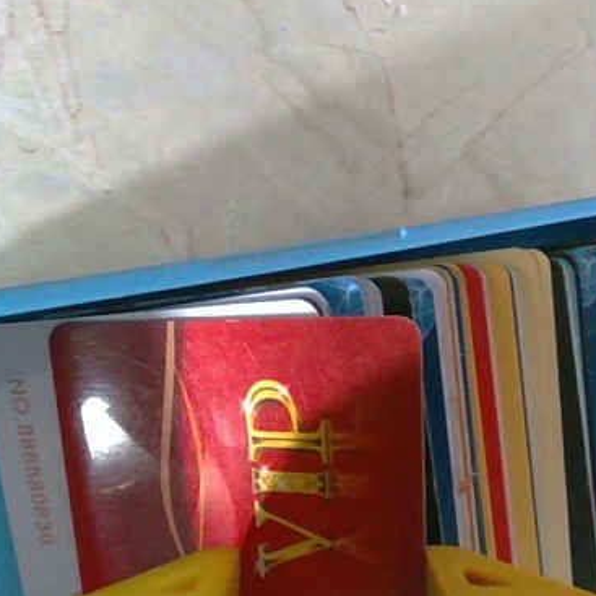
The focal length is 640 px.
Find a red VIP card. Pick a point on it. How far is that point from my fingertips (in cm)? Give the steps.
Where the fingertips would meet: pixel (332, 585), depth ~ 9.3 cm
Red VIP card: pixel (267, 436), depth ~ 8.5 cm
Ahead = object depth - fingertip depth = 8.5 - 9.3 = -0.8 cm
Right of the fingertips ~ -0.9 cm
Down from the fingertips ~ -2.3 cm
Total distance = sqrt(ahead**2 + right**2 + down**2) = sqrt((-0.8)**2 + (-0.9)**2 + (-2.3)**2) = 2.6 cm
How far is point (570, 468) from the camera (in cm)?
10.3
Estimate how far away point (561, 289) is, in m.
0.099
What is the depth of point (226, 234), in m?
0.117
